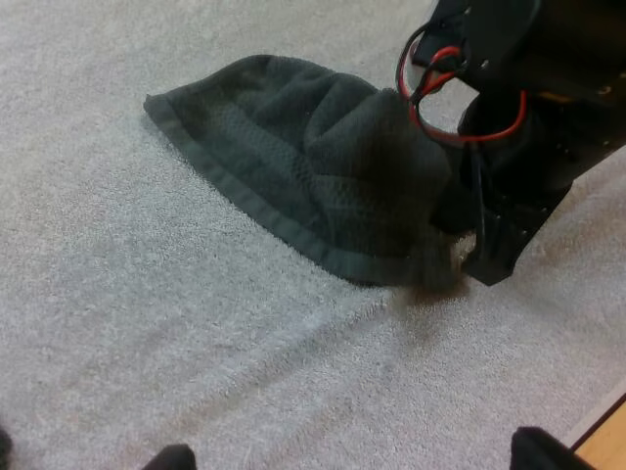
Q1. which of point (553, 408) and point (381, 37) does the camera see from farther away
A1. point (381, 37)

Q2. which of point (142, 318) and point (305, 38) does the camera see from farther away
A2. point (305, 38)

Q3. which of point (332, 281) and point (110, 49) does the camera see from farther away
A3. point (110, 49)

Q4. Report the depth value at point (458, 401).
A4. about 398 mm

